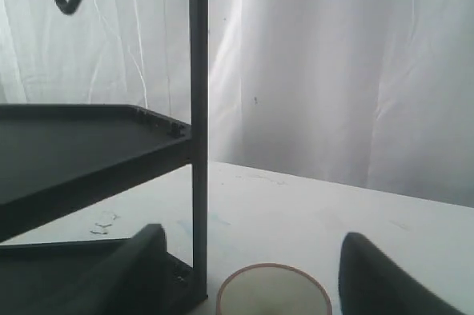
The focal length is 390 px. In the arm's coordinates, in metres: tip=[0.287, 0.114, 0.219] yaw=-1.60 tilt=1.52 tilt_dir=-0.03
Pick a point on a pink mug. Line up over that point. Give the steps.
Pink mug: at (272, 313)
Where the gripper would land: below the picture
Gap right in the picture ≈ 0.013 m
Gap up in the picture ≈ 0.116 m
Picture right, in the arm's axes = (cos(yaw), sin(yaw)) = (cos(-1.60), sin(-1.60)) = (-0.029, -1.000)
Picture up, in the arm's axes = (-sin(yaw), cos(yaw)) = (1.000, -0.029)
Move = gap right × picture right + gap up × picture up = 0.013 × (-0.029, -1.000) + 0.116 × (1.000, -0.029) = (0.116, -0.016) m
Goal = tip + move = (0.287, 0.114) + (0.116, -0.016) = (0.403, 0.098) m
Distance to move = √(0.116² + (-0.016)²) = 0.117 m
Lined up before moving (within 0.02 m)? 0.117 ≥ 0.02, so no
